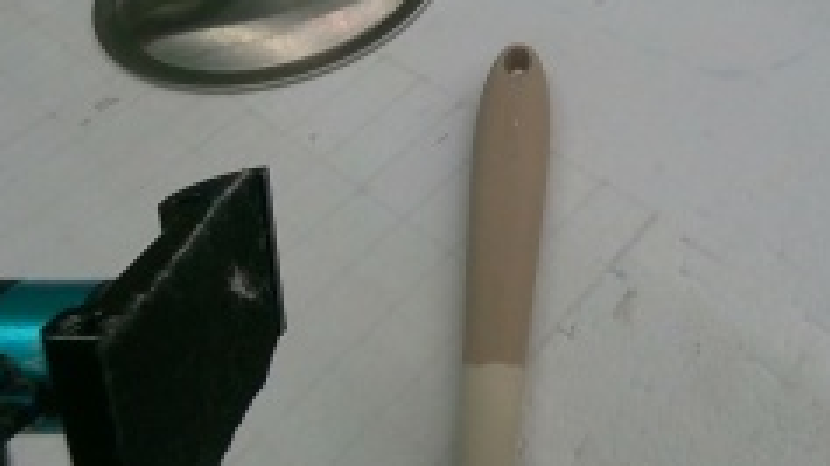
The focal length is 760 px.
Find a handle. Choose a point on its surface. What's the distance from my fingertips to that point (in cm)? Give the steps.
Where the fingertips would meet: pixel (550, 225), depth ≈ 11.2 cm
Handle: pixel (502, 271), depth ≈ 20.6 cm
Forward = object depth - fingertip depth = 20.6 - 11.2 = 9.4 cm
Right of the fingertips ≈ -0.5 cm
Down from the fingertips ≈ 1.8 cm
Straight-line distance = √(forward² + right² + down²) = √(9.4² + (-0.5)² + 1.8²) = 9.6 cm
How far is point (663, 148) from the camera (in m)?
0.242
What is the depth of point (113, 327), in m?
0.066
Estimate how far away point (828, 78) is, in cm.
25.7
